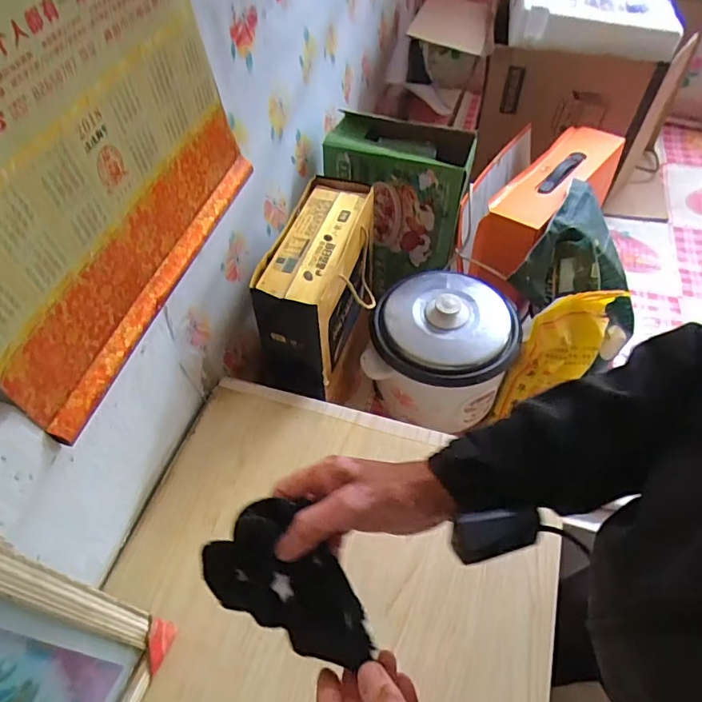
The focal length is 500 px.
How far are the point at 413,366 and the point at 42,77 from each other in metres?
0.598

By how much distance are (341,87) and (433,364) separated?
2.312 feet

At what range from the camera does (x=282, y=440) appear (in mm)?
773

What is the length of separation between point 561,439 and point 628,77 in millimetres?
1045

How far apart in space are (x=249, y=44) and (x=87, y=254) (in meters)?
0.454

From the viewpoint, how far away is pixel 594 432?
36.9 cm

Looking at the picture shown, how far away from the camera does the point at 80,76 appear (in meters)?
0.403

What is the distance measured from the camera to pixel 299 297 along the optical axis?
685mm

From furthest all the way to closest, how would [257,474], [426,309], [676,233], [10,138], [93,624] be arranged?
[676,233], [426,309], [257,474], [93,624], [10,138]

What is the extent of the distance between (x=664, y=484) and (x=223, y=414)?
0.631 meters

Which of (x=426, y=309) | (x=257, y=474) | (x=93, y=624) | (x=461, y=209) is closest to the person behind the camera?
(x=93, y=624)

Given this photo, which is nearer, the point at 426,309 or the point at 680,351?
the point at 680,351

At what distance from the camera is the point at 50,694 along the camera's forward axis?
1.576ft

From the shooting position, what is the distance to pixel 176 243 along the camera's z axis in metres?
0.579

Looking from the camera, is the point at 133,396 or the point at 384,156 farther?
the point at 384,156

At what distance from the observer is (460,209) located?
984 mm

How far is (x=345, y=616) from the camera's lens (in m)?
0.392

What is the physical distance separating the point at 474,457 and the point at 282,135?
701 millimetres

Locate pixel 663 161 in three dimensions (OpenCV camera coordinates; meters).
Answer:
(0.912, -0.553, 1.459)

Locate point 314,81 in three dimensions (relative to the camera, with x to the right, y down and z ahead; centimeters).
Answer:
(-6.9, -51.4, 95.2)

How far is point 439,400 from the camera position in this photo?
84.1 cm

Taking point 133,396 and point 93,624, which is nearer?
point 93,624

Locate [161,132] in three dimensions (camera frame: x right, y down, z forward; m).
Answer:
(-0.195, -0.224, 0.512)
